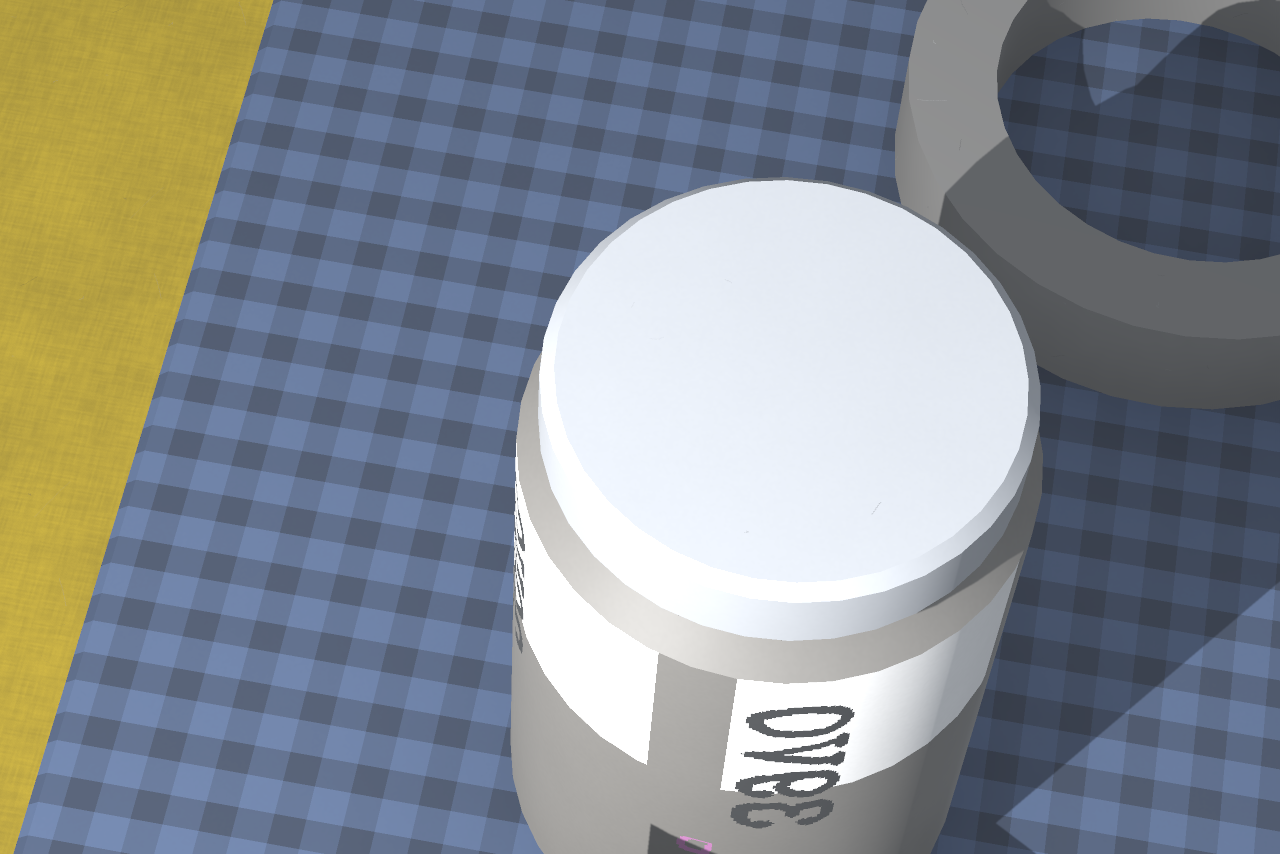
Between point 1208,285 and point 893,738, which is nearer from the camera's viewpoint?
point 893,738

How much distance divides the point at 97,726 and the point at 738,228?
0.537 ft

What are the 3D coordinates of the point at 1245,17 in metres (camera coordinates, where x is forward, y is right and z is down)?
(0.633, 0.121, -0.082)

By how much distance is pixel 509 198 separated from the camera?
1.999 ft

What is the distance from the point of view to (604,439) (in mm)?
435

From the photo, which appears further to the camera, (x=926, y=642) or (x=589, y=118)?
(x=589, y=118)

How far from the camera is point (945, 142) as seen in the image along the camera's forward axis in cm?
59.1

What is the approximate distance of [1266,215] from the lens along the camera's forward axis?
0.615 metres

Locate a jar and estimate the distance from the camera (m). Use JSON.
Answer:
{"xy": [766, 527], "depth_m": 0.428}

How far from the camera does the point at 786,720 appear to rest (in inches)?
17.66

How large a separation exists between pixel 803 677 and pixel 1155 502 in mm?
160

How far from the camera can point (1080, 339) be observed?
0.581m

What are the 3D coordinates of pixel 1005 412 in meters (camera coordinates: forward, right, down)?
(0.440, 0.051, -0.002)

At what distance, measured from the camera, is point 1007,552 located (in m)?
0.449

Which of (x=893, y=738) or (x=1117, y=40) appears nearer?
(x=893, y=738)

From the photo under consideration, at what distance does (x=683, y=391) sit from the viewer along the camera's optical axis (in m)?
0.439

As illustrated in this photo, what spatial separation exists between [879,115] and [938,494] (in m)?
0.204

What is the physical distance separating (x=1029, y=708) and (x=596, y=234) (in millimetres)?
126
